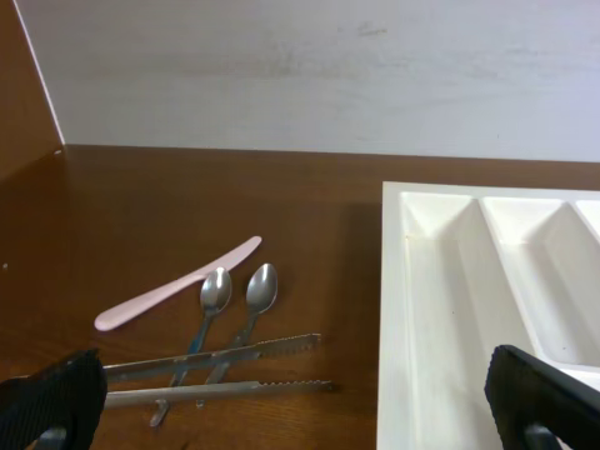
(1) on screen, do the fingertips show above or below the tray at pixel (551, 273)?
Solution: below
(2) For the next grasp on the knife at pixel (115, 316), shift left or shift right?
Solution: left
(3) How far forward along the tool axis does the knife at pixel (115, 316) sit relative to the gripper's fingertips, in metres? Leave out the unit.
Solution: 0.20
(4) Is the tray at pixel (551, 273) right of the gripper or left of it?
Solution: right
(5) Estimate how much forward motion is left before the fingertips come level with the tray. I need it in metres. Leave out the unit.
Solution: 0.25
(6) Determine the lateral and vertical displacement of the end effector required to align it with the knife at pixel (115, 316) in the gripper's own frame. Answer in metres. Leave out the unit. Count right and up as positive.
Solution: (-0.16, -0.15)
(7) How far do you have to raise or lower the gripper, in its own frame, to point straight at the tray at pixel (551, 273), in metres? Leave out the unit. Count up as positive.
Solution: -0.13
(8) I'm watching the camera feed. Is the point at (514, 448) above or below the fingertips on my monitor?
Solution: below
